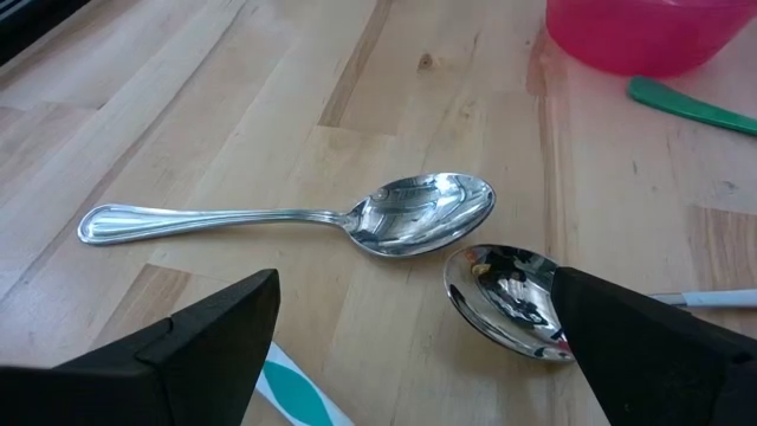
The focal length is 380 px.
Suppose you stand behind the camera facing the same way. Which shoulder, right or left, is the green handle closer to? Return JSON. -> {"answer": "right"}
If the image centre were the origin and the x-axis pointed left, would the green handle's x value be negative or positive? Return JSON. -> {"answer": "negative"}
